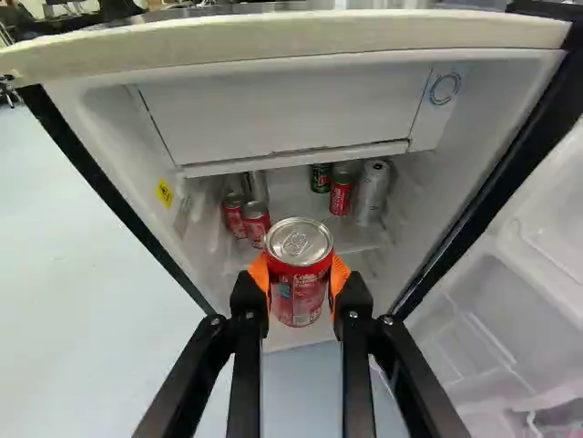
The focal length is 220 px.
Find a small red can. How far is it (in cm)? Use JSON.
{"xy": [233, 201], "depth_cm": 47.9}
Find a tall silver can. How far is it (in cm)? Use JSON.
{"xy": [373, 184], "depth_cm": 45.9}
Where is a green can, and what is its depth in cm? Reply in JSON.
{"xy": [321, 182], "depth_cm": 60.3}
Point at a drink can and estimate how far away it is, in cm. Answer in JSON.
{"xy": [298, 242], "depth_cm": 18.8}
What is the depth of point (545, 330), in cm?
20.7
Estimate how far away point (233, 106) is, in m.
0.236
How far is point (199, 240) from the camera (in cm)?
36.2
